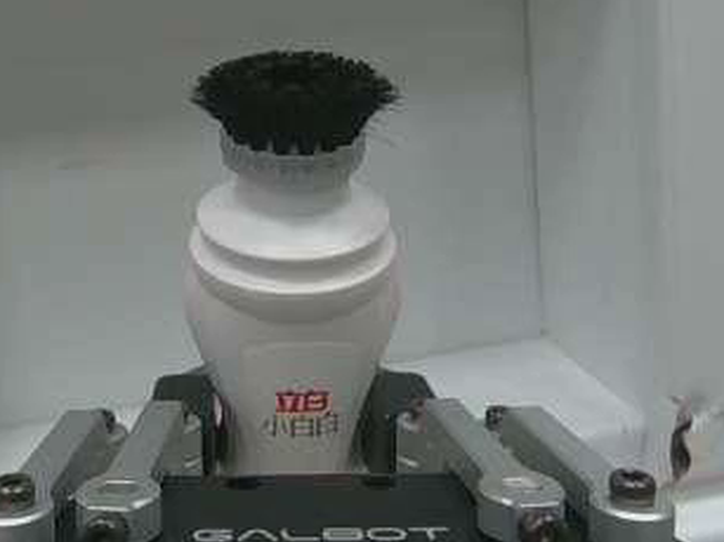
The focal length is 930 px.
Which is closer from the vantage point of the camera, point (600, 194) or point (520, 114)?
point (600, 194)

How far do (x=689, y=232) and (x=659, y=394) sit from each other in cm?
5.9

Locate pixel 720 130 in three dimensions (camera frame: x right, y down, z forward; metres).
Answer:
(0.119, -0.048, 0.322)

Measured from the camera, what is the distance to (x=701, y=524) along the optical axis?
0.361 meters

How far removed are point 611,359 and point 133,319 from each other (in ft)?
0.628

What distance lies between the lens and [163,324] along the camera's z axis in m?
0.390

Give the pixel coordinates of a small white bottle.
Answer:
[291, 281]

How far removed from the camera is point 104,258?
1.241 ft

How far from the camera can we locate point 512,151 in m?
0.420

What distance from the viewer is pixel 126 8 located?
14.11 inches

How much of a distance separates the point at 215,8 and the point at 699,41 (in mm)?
182

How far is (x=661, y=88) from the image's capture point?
31.0cm

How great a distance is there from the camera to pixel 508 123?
0.417 m

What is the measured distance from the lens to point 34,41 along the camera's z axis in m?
0.351

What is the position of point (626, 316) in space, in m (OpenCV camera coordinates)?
(0.095, 0.016, 0.354)

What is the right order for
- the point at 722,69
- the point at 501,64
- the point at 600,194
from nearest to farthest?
1. the point at 722,69
2. the point at 600,194
3. the point at 501,64

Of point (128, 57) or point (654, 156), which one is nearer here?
point (654, 156)

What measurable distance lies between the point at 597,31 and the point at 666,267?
87 millimetres
